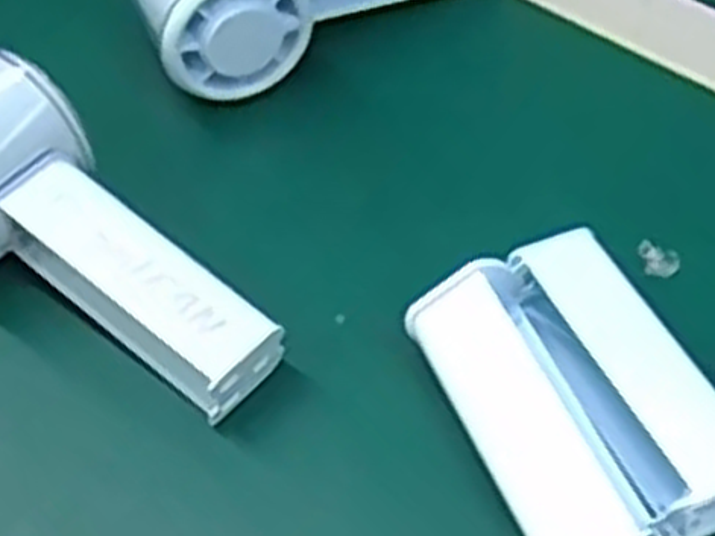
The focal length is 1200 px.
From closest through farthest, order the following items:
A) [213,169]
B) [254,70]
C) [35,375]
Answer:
[35,375]
[254,70]
[213,169]

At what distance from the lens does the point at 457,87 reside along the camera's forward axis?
50.4cm

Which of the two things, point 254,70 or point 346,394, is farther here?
point 254,70

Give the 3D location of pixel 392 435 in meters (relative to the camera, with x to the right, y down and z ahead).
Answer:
(0.011, 0.052, 0.372)

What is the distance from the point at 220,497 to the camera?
365 mm

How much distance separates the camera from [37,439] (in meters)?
0.381

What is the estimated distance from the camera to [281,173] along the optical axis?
1.655ft

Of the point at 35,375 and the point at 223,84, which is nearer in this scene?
the point at 35,375

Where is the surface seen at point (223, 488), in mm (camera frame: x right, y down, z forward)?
(-41, 67, 367)

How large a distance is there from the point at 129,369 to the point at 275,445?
0.053 metres

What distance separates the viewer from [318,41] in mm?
480

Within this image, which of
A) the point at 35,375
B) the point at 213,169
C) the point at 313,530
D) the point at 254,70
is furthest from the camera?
the point at 213,169

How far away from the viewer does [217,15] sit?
432 mm

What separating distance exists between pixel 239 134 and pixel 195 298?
13.6 centimetres

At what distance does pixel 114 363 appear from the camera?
0.388m

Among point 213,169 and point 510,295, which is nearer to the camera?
point 510,295

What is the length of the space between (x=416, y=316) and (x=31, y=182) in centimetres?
13.3

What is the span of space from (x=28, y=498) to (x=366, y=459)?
105mm

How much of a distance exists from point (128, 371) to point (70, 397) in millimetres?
20

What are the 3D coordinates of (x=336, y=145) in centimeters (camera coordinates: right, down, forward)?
(-0.9, -5.1, 50.3)

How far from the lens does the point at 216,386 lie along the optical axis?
0.364 meters

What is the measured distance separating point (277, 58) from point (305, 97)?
0.135 ft

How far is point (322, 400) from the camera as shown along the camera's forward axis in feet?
1.266
